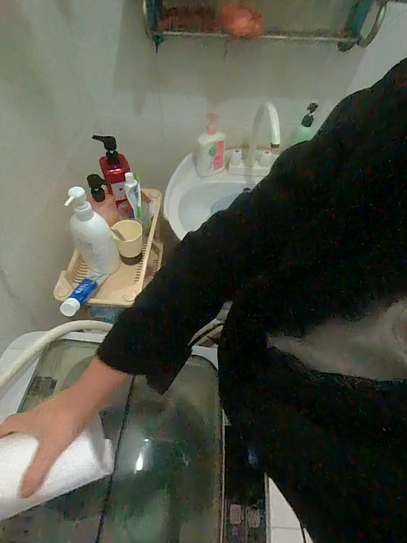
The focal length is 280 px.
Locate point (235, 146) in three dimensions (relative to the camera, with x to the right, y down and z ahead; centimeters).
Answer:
(10.8, -42.6, 93.8)

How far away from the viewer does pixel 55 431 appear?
0.321m

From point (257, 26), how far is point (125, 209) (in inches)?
21.63

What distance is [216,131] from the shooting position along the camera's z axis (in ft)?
2.853

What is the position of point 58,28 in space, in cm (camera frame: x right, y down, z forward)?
(-33.4, -55.7, 63.4)

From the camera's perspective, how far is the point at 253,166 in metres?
0.943

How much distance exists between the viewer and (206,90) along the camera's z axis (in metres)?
0.854

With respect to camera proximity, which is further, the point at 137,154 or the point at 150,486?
the point at 137,154

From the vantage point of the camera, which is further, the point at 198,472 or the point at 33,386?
the point at 33,386

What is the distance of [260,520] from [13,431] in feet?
1.233

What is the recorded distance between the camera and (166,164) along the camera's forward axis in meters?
1.205

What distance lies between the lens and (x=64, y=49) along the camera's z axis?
27.43 inches

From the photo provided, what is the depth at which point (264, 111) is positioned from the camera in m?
0.845

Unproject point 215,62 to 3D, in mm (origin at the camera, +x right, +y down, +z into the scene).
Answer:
(32, -576, 760)

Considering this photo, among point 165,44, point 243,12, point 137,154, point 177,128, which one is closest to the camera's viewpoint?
point 243,12

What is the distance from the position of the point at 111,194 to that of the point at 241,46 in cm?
51.1

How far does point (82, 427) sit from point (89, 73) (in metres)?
0.849

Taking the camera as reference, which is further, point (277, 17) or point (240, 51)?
point (240, 51)

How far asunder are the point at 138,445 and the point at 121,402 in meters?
0.069

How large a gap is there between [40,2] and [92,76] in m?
0.194

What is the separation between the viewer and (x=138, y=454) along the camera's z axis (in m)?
0.425

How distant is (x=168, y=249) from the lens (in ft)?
3.341

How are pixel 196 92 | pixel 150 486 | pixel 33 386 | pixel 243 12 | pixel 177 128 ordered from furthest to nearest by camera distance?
1. pixel 177 128
2. pixel 196 92
3. pixel 243 12
4. pixel 33 386
5. pixel 150 486
